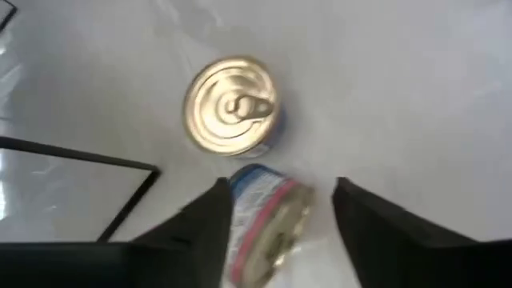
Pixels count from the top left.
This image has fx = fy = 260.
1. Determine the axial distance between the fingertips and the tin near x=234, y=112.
10.5 cm
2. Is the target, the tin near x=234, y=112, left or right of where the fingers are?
left
